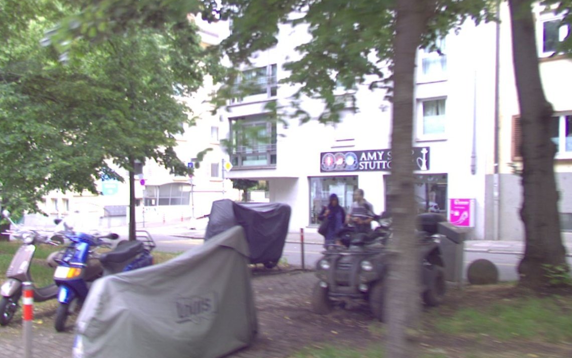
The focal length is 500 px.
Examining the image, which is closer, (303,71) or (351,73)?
(303,71)

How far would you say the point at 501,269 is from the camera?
831 cm

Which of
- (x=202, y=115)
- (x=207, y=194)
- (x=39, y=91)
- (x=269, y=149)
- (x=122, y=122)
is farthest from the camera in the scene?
(x=207, y=194)

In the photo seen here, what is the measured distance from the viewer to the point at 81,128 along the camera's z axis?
8383 millimetres

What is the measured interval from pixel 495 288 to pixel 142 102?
8.91 m

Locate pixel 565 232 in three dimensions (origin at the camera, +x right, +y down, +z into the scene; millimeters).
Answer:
(8318, 1566, 16004)

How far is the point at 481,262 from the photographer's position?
8328mm

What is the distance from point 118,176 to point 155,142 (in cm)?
430

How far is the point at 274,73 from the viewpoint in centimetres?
370

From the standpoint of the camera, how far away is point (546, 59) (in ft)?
23.1

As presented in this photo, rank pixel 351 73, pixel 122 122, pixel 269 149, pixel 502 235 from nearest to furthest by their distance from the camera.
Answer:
1. pixel 351 73
2. pixel 122 122
3. pixel 502 235
4. pixel 269 149

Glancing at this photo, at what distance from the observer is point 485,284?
772 centimetres

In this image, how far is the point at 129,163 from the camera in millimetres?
10495

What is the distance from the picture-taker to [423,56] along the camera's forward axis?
3275 mm

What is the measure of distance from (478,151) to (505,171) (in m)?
1.05

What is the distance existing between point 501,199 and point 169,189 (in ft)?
83.8

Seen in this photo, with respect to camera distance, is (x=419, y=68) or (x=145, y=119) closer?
(x=419, y=68)

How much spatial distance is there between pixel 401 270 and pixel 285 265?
4.87 m

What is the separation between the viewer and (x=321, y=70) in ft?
11.3

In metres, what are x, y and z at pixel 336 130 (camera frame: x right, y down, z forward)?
(1.99, -1.89, 20.66)

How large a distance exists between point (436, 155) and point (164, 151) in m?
10.2

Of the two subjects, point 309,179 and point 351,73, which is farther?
point 309,179

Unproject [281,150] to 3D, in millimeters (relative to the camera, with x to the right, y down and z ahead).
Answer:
(-233, -1134, 20818)
